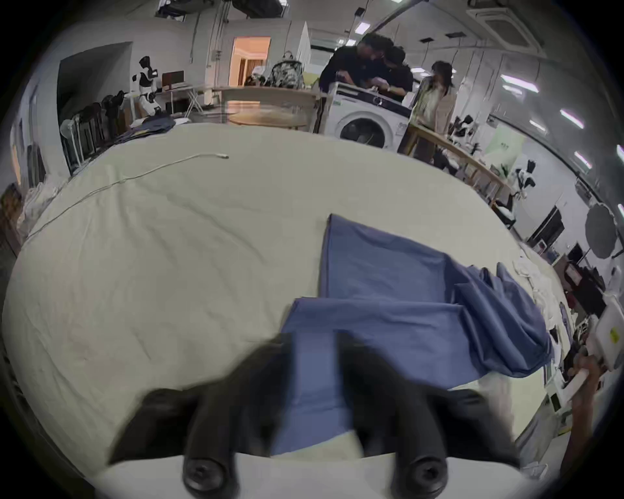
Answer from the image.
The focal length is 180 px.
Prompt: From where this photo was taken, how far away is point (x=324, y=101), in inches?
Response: 41.6

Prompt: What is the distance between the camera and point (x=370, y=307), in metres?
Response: 0.163

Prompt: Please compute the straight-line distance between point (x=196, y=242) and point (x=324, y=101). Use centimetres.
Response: 137.4

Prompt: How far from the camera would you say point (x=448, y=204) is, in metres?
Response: 0.515

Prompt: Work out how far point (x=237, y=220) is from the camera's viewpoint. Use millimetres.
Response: 268

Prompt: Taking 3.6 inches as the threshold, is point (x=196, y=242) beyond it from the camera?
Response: yes

